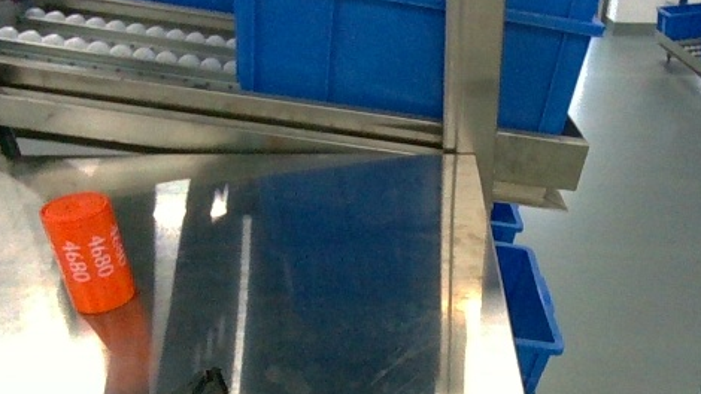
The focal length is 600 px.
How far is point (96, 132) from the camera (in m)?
0.759
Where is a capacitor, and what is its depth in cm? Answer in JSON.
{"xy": [90, 251], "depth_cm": 43.5}
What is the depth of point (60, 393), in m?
0.392
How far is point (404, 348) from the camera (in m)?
0.430
